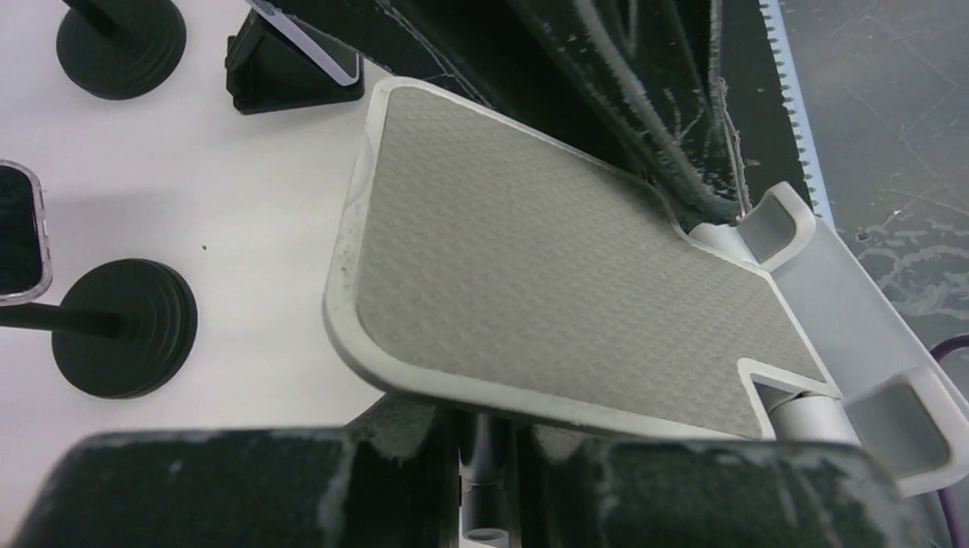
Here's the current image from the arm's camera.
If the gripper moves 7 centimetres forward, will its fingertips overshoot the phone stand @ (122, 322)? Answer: Nope
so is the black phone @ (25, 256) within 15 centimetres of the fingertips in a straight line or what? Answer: Nope
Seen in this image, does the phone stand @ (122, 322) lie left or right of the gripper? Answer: left
